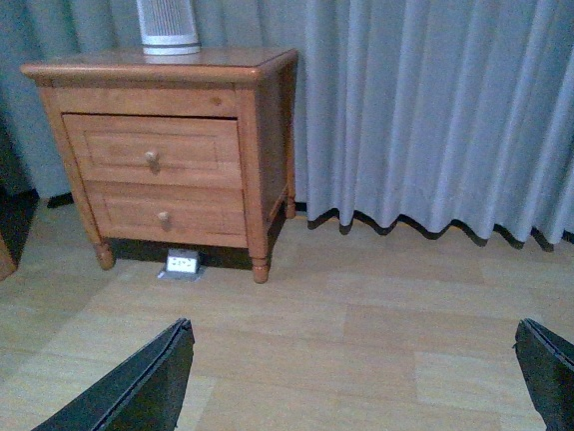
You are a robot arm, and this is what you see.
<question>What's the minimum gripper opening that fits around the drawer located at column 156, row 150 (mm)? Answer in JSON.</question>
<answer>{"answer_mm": 141}</answer>
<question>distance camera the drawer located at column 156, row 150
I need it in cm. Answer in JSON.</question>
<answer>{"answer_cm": 82.5}</answer>
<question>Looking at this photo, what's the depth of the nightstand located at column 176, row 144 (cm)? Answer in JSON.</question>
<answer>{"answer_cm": 81.3}</answer>
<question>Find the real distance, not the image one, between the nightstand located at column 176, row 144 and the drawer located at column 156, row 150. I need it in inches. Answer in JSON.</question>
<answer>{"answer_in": 1.9}</answer>
